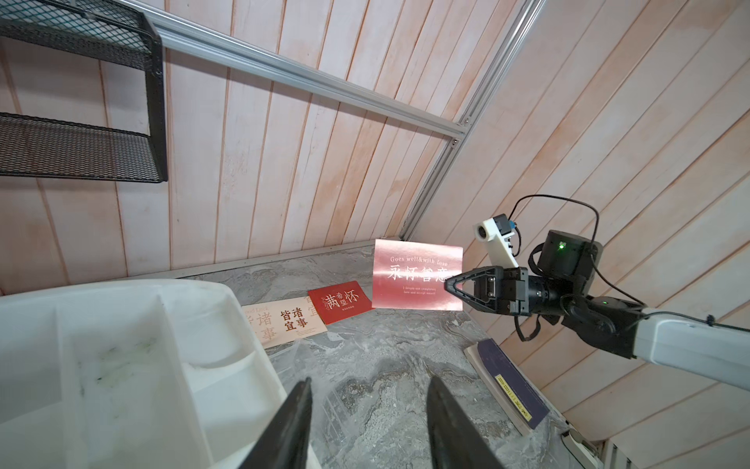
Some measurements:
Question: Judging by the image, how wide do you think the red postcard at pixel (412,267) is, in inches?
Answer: I'd put it at 4.8 inches.

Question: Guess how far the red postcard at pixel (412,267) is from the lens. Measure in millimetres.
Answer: The red postcard at pixel (412,267) sits about 386 millimetres away.

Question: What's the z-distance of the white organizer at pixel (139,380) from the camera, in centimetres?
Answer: I'd say 19.1 centimetres.

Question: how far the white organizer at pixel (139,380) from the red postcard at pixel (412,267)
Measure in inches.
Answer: Straight line: 12.1 inches.

